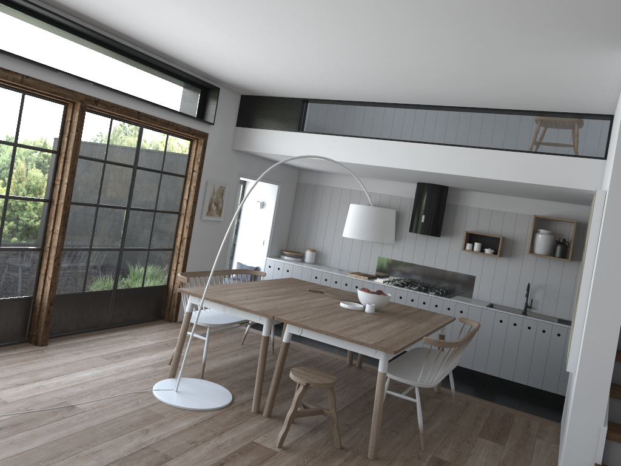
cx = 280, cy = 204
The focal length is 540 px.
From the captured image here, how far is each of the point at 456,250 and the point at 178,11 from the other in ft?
16.2

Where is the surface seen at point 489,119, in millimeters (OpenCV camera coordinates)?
(2098, -846, 5371)

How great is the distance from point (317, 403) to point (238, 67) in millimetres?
3228

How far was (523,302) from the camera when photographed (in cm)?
674

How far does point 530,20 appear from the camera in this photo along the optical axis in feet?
10.0

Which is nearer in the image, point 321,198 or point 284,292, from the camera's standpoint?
point 284,292

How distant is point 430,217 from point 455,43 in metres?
3.66

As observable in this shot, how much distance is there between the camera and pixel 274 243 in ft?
26.5

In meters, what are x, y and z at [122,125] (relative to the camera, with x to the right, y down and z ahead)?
(-1.57, -0.79, 5.33)

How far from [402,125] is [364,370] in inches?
103

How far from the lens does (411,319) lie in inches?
188

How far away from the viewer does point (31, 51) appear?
4357mm

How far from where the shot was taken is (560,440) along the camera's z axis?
14.0ft

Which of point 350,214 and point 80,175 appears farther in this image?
point 80,175

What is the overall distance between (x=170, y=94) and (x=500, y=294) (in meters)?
4.78

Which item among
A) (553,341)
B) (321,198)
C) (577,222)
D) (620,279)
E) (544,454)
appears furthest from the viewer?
(321,198)

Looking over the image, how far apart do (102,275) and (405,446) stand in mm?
3267

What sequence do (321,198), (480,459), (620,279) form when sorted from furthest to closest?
(321,198)
(480,459)
(620,279)

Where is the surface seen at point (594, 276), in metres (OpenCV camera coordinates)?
(1.91, 0.44, 3.25)

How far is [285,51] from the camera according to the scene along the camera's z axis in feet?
14.7

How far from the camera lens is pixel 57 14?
4.31 metres

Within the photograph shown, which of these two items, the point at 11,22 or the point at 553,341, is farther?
the point at 553,341

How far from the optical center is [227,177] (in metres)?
6.78
